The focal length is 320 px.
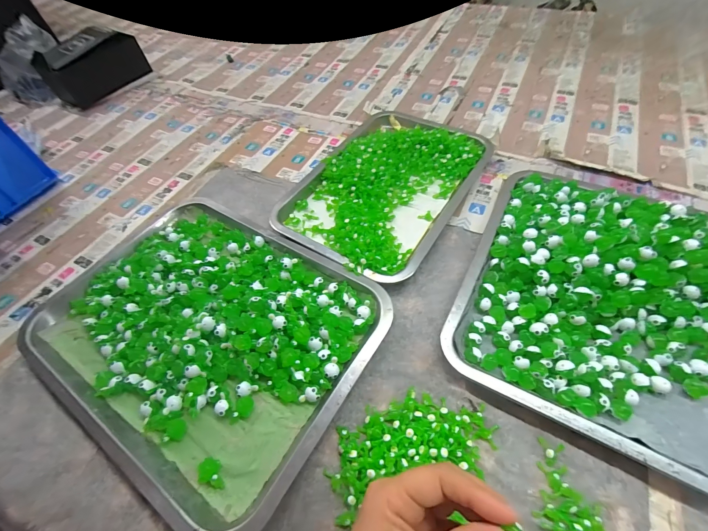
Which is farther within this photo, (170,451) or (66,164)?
(66,164)

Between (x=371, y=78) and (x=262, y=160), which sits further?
(x=371, y=78)

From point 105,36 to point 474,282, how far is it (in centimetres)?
87.4

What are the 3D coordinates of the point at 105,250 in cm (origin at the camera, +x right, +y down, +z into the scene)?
(-34.0, -2.1, 43.8)

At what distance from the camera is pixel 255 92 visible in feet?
2.18

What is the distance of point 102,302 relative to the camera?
366 millimetres

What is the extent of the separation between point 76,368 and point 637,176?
71.8 centimetres

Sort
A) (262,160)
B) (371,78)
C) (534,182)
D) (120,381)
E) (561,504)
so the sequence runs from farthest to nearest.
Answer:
(371,78)
(262,160)
(534,182)
(120,381)
(561,504)

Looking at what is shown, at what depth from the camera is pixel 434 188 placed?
1.480 ft

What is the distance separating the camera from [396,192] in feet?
1.49

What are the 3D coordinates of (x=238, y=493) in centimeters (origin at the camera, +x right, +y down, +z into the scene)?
(-9.6, 18.8, 26.4)

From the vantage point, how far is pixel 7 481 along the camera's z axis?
0.939 feet

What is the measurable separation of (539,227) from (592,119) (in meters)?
0.30

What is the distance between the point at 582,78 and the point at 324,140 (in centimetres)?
49.4

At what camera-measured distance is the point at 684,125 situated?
0.50 m

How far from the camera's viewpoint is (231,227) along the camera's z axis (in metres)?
0.43

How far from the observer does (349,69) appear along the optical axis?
68.6cm

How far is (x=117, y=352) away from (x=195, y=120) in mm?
471

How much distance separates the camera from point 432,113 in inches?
22.31

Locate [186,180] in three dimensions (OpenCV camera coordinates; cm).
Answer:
(-27.1, -13.8, 51.8)

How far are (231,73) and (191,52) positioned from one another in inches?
7.36

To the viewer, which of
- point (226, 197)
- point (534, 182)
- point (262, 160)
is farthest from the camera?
point (262, 160)

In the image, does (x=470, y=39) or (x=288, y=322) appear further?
(x=470, y=39)
